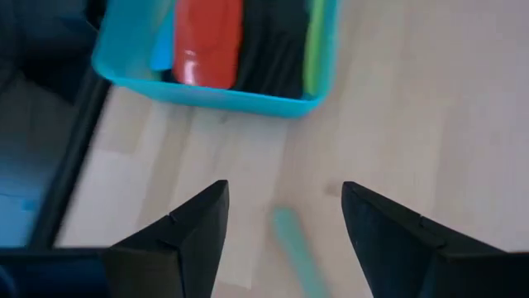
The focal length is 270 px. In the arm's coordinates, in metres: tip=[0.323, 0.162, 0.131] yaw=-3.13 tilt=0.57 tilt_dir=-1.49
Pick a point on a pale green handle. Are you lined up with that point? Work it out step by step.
Pale green handle: at (294, 240)
Spot straight below the gripper: (281, 200)
Error right in the picture: about 0.012 m
Error up in the picture: about -0.035 m
Picture right, in the arm's axes = (cos(yaw), sin(yaw)) = (cos(-3.13), sin(-3.13)) = (-1.000, -0.012)
Picture up, in the arm's axes = (-sin(yaw), cos(yaw)) = (0.012, -1.000)
Move = error right * picture right + error up * picture up = 0.012 * (-1.000, -0.012) + (-0.035) * (0.012, -1.000) = (-0.012, 0.035) m
Goal = tip + move = (0.323, 0.162) + (-0.012, 0.035) = (0.311, 0.197) m
Distance to move = sqrt((-0.012)^2 + 0.035^2) = 0.037 m
Lined up (within 0.02 m)? 0.037 >= 0.02, so no
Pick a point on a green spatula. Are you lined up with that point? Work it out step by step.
Green spatula: at (312, 41)
Spot straight below the gripper: (281, 200)
Error right in the picture: about 0.026 m
Error up in the picture: about 0.127 m
Picture right, in the arm's axes = (cos(yaw), sin(yaw)) = (cos(-3.13), sin(-3.13)) = (-1.000, -0.012)
Picture up, in the arm's axes = (-sin(yaw), cos(yaw)) = (0.012, -1.000)
Move = error right * picture right + error up * picture up = 0.026 * (-1.000, -0.012) + 0.127 * (0.012, -1.000) = (-0.024, -0.127) m
Goal = tip + move = (0.323, 0.162) + (-0.024, -0.127) = (0.299, 0.035) m
Distance to move = sqrt((-0.024)^2 + (-0.127)^2) = 0.129 m
Lined up (within 0.02 m)? 0.129 >= 0.02, so no
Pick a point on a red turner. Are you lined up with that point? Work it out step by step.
Red turner: at (206, 37)
Spot straight below the gripper: (281, 200)
Error right in the picture: about -0.065 m
Error up in the picture: about 0.141 m
Picture right, in the arm's axes = (cos(yaw), sin(yaw)) = (cos(-3.13), sin(-3.13)) = (-1.000, -0.012)
Picture up, in the arm's axes = (-sin(yaw), cos(yaw)) = (0.012, -1.000)
Move = error right * picture right + error up * picture up = -0.065 * (-1.000, -0.012) + 0.141 * (0.012, -1.000) = (0.067, -0.140) m
Goal = tip + move = (0.323, 0.162) + (0.067, -0.140) = (0.390, 0.022) m
Distance to move = sqrt(0.067^2 + (-0.140)^2) = 0.155 m
Lined up (within 0.02 m)? 0.155 >= 0.02, so no
